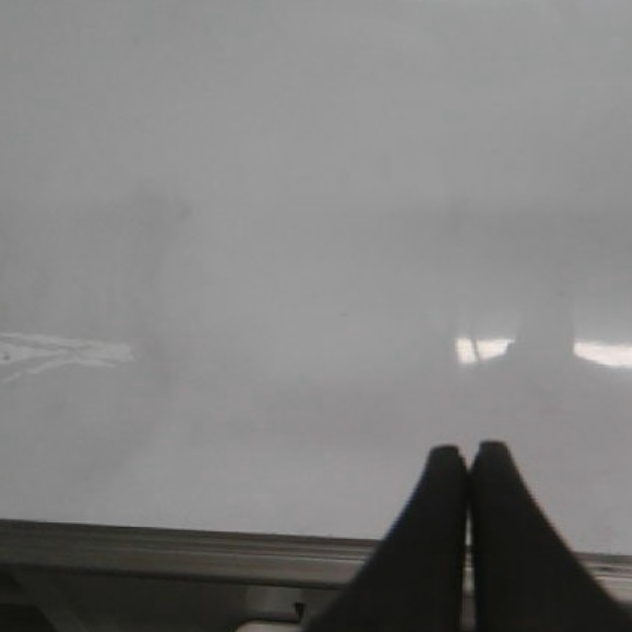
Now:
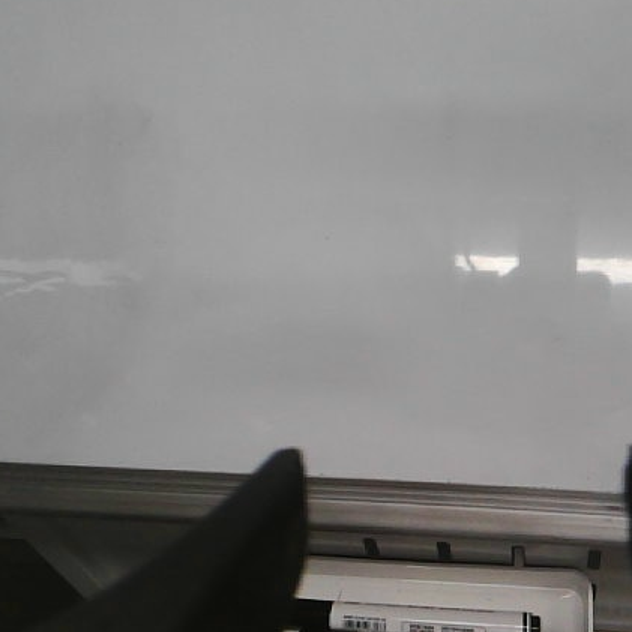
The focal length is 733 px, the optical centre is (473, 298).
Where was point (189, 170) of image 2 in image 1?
[221, 254]
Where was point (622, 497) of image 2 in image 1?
[612, 559]
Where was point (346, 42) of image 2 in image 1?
[365, 144]
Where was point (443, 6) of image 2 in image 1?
[452, 115]
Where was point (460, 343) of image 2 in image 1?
[463, 412]
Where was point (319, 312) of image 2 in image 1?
[334, 383]
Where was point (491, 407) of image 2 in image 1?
hidden
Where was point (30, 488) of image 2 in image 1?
[56, 549]
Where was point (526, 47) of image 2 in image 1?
[524, 150]
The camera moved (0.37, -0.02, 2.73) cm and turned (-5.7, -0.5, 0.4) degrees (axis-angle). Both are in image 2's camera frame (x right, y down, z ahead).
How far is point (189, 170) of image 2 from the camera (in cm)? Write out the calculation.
In image 1: (221, 254)
Lens distortion: small
Corrected for the turn = (221, 254) rotated by (5.7, 0.5, -0.4) degrees = (225, 182)
Shift in x = 225 - 189 = 36 px
Pixels from centre = 225 - 473 = -248 px
Depth = (focal length · move right - pixels from centre · move ahead) / shift = (733 · 0.37 - (-248) · 2.73) / 36 = (271.21 - (-677.04)) / 36 = 948.25 / 36 = 26.3 cm
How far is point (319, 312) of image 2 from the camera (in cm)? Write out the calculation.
In image 1: (334, 383)
Lens distortion: small
Corrected for the turn = (334, 383) rotated by (5.7, 0.5, -0.4) degrees = (342, 311)
Shift in x = 342 - 319 = 23 px
Pixels from centre = 342 - 473 = -131 px
Depth = (focal length · move right - pixels from centre · move ahead) / shift = (733 · 0.37 - (-131) · 2.73) / 23 = (271.21 - (-357.63)) / 23 = 628.84 / 23 = 27.3 cm
